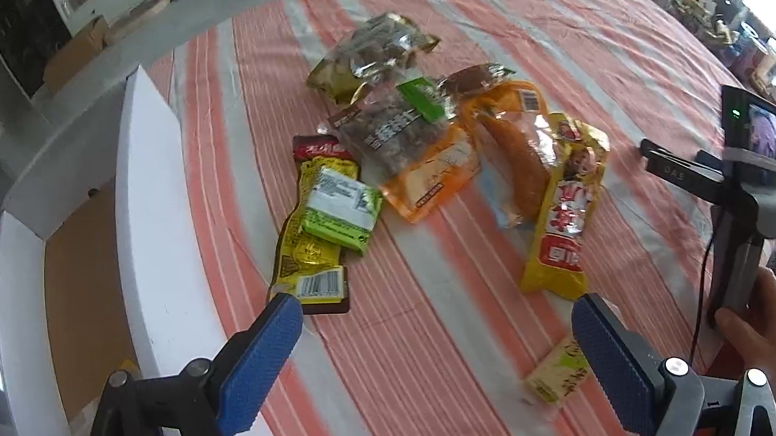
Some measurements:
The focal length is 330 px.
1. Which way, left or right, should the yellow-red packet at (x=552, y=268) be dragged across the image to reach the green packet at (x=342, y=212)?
Left
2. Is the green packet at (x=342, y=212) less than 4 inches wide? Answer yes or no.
Yes
